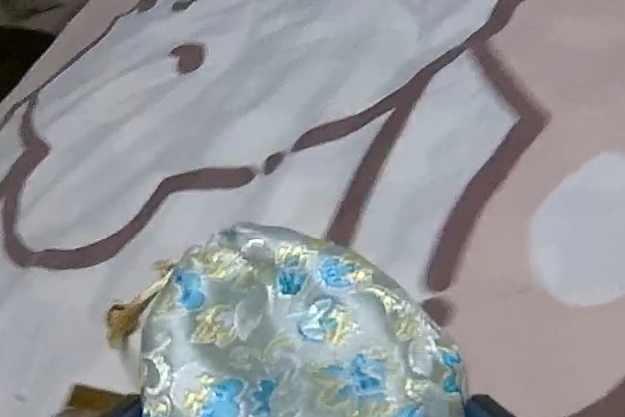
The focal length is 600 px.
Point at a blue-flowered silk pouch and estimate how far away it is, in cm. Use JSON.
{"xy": [306, 396], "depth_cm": 11.7}
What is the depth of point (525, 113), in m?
0.224
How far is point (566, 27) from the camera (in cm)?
24.8
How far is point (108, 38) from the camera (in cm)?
40.2
